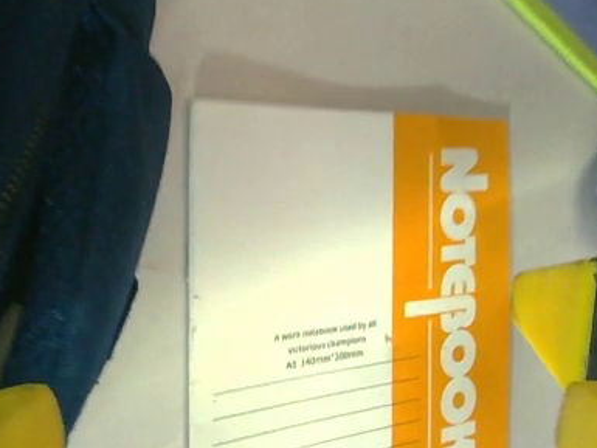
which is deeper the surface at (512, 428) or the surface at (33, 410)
The surface at (512, 428).
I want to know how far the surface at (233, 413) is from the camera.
7.7 inches.
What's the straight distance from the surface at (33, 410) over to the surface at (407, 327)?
6.4 inches.
